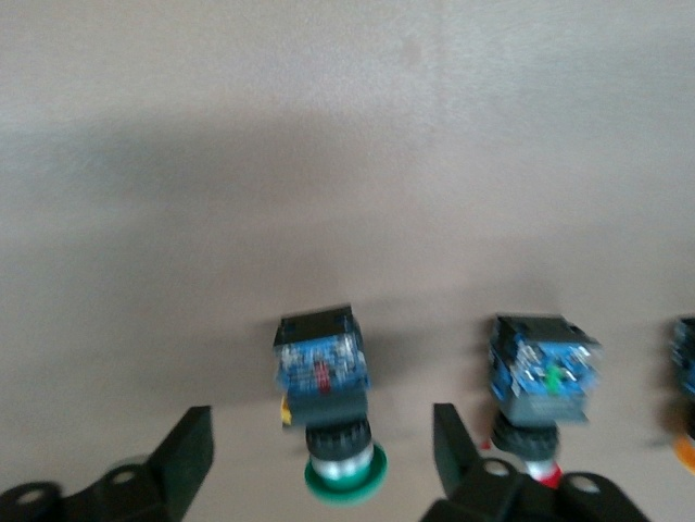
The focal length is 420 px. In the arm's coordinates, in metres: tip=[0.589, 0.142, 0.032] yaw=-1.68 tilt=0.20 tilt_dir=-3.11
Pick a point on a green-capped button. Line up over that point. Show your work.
Green-capped button: at (331, 419)
Where the gripper would land: (322, 411)
Offset right in the picture ≈ 0.003 m
Offset up in the picture ≈ -0.004 m
Picture right, in the arm's axes = (cos(yaw), sin(yaw)) = (cos(-1.68), sin(-1.68)) = (-0.109, -0.994)
Picture up, in the arm's axes = (-sin(yaw), cos(yaw)) = (0.994, -0.109)
Move = offset right × picture right + offset up × picture up = 0.003 × (-0.109, -0.994) + (-0.004) × (0.994, -0.109) = (-0.004, -0.003) m
New position = tip + move = (0.589, 0.142) + (-0.004, -0.003) = (0.585, 0.139) m
Length of the move = √((-0.004)² + (-0.003)²) = 0.005 m
Lined up before moving (within 0.02 m)? 0.005 < 0.02, so yes
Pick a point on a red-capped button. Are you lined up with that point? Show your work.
Red-capped button: at (541, 382)
Where the gripper would land: (322, 411)
Offset right in the picture ≈ 0.091 m
Offset up in the picture ≈ 0.006 m
Picture right, in the arm's axes = (cos(yaw), sin(yaw)) = (cos(-1.68), sin(-1.68)) = (-0.109, -0.994)
Picture up, in the arm's axes = (-sin(yaw), cos(yaw)) = (0.994, -0.109)
Move = offset right × picture right + offset up × picture up = 0.091 × (-0.109, -0.994) + 0.006 × (0.994, -0.109) = (-0.004, -0.091) m
New position = tip + move = (0.589, 0.142) + (-0.004, -0.091) = (0.585, 0.051) m
Length of the move = √((-0.004)² + (-0.091)²) = 0.091 m
Lined up (within 0.02 m)? 0.091 ≥ 0.02, so no
